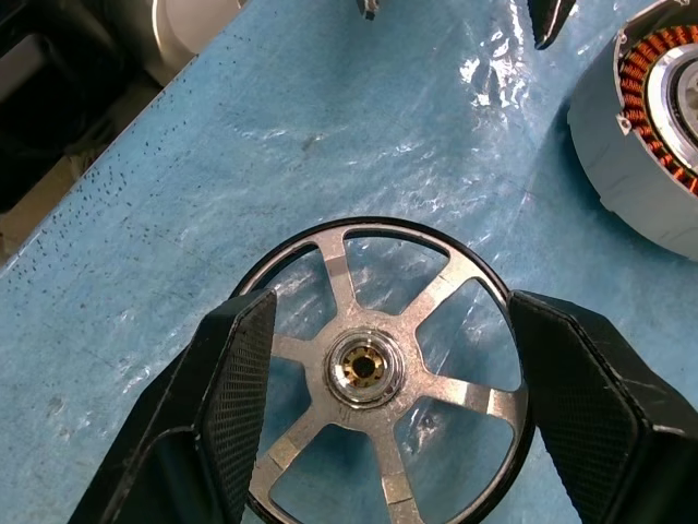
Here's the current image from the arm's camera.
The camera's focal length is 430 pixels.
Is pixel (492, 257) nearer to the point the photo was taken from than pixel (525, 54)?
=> yes
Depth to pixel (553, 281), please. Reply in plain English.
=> Judging by eye, pixel (553, 281) is 15.0 cm from the camera.
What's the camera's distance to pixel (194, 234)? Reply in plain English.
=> The distance between the lens and pixel (194, 234) is 14.2 cm.
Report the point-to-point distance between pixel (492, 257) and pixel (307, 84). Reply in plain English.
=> Pixel (307, 84) lies at a distance from pixel (492, 257) of about 9.3 cm.
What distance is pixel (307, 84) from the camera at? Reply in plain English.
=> Looking through the camera, pixel (307, 84) is about 16.2 cm away.
